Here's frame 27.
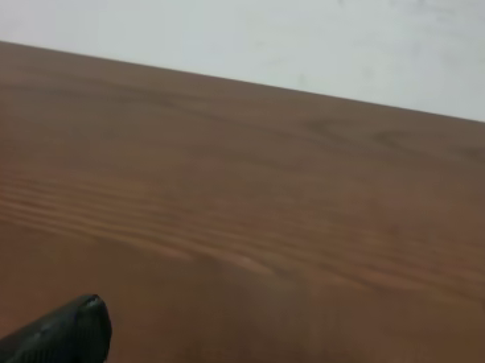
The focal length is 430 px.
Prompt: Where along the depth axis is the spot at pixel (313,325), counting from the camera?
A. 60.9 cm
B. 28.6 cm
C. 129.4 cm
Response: B. 28.6 cm

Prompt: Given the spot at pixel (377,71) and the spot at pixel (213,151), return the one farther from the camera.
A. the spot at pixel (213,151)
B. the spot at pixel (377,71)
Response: B. the spot at pixel (377,71)

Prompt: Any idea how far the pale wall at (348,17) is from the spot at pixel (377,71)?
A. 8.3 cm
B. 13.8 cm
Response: A. 8.3 cm

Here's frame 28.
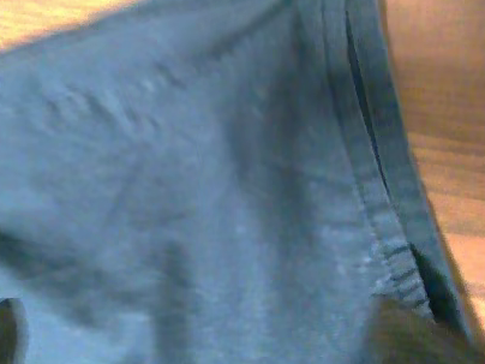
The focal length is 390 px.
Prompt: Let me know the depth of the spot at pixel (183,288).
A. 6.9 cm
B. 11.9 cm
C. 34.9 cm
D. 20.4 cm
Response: D. 20.4 cm

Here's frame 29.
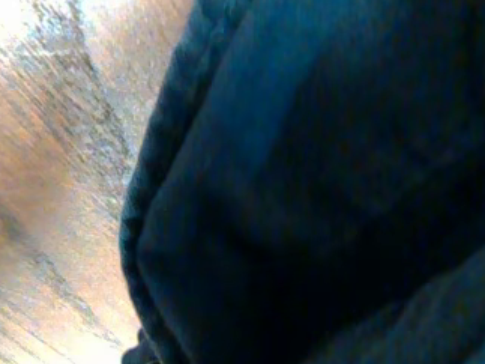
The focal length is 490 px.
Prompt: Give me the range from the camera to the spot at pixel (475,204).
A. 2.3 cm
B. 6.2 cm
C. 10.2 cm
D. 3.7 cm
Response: B. 6.2 cm

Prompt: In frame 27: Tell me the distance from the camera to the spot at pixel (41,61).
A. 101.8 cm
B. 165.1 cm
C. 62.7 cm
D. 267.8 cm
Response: C. 62.7 cm

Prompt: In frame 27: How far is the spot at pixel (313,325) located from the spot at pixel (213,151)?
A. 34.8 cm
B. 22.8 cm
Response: B. 22.8 cm

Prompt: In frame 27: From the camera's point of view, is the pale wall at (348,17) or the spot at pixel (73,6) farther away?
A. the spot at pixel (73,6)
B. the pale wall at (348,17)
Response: A. the spot at pixel (73,6)

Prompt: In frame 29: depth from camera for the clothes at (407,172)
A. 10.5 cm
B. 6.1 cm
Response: B. 6.1 cm

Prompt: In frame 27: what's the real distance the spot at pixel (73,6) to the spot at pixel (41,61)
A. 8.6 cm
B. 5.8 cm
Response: A. 8.6 cm

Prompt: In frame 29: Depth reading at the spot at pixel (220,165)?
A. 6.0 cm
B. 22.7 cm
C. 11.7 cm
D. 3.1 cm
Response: A. 6.0 cm

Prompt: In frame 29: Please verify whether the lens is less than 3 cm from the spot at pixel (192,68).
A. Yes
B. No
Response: B. No

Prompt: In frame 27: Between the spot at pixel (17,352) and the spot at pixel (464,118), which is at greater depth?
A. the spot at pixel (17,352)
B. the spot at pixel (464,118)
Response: B. the spot at pixel (464,118)

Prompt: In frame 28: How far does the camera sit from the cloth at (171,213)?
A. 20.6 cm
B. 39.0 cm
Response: A. 20.6 cm

